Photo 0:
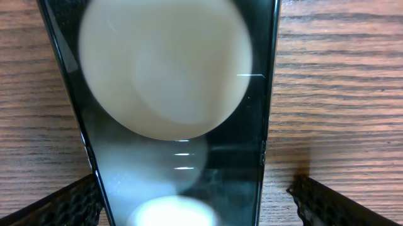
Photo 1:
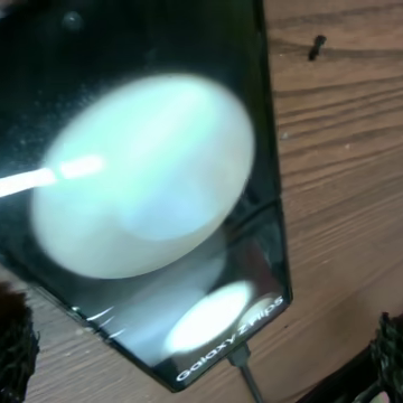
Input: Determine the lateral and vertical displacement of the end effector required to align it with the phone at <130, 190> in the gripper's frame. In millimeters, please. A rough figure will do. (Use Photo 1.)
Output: 18 millimeters left, then 36 millimeters up
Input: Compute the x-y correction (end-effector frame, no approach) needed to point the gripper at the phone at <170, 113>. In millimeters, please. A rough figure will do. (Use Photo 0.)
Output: 11 millimeters left, then 39 millimeters up
